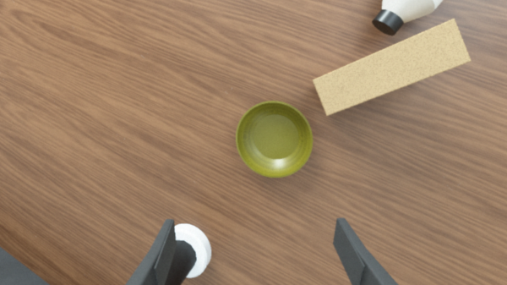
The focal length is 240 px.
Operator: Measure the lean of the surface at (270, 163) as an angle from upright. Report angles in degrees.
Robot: 48 deg.
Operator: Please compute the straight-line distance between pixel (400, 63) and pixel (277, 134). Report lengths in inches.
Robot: 7 inches.
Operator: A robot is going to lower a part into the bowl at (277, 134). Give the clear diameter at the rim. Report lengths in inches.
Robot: 4 inches.
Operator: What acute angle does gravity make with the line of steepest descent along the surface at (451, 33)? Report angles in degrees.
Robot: 90 deg.
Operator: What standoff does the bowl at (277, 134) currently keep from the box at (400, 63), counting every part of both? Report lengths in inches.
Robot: 1 inch.
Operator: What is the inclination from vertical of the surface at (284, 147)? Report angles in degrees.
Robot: 90 deg.
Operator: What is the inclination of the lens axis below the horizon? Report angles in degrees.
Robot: 71 deg.
